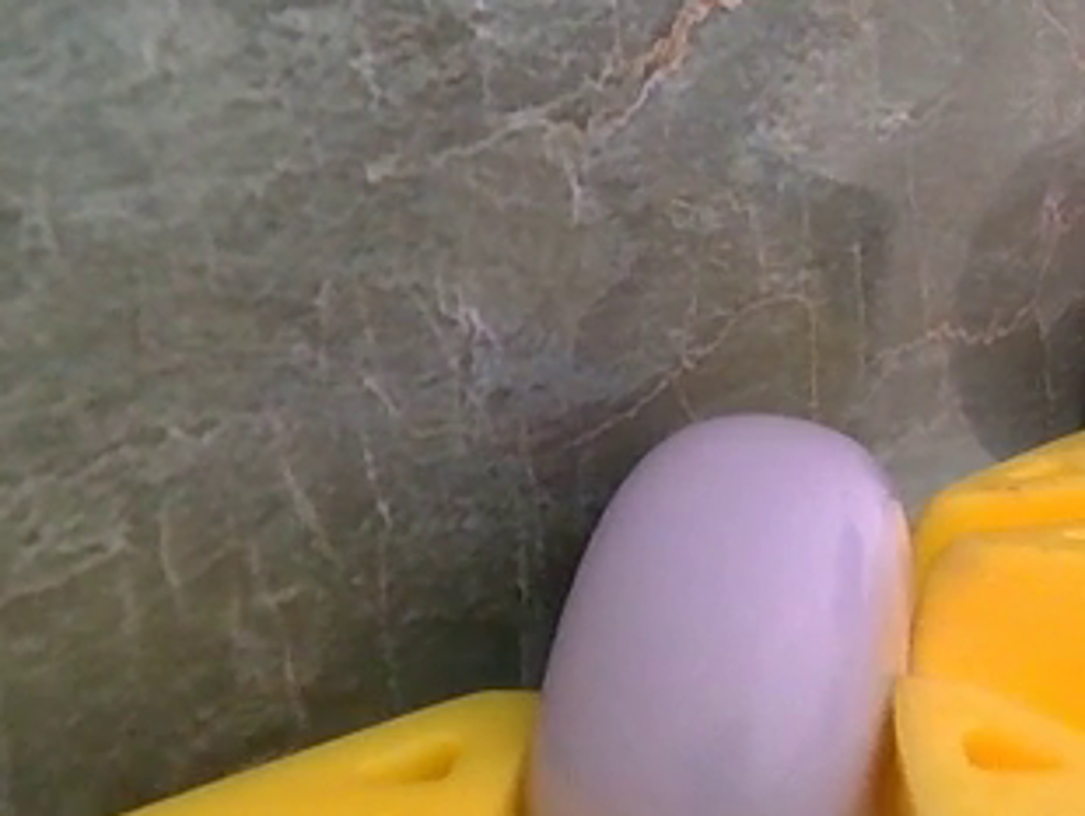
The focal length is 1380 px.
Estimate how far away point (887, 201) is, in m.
0.126
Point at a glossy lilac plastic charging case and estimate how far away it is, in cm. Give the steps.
Pixel: (736, 625)
Endpoints: (537, 732), (881, 773)
Size in the image = √((881 - 537)² + (773 - 732)²) = 346 px
True size ≈ 2.0 cm
Distance = focal length · true size / size in the image = 1380 · 2.0 / 346 = 8.0 cm
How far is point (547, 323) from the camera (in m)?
0.096
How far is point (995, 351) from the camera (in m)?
0.150
